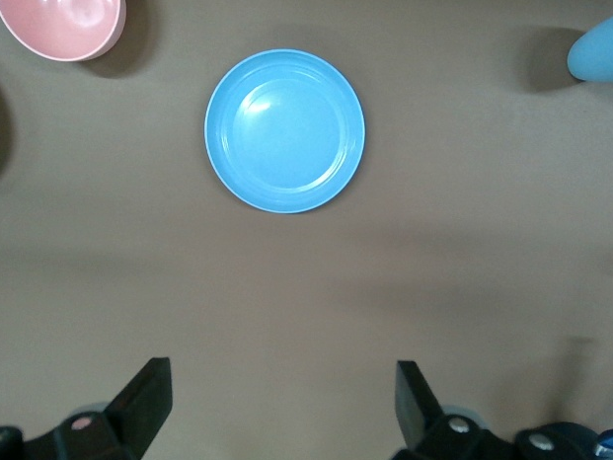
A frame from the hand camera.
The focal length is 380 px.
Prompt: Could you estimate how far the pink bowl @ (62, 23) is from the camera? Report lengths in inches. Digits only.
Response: 18.2

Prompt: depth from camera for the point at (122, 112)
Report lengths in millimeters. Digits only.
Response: 494

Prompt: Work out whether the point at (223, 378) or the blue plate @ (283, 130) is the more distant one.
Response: point at (223, 378)

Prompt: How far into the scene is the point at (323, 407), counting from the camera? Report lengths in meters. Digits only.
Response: 0.588

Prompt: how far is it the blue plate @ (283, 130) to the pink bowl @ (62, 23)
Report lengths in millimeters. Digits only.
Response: 294

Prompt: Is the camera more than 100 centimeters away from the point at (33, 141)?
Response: No.

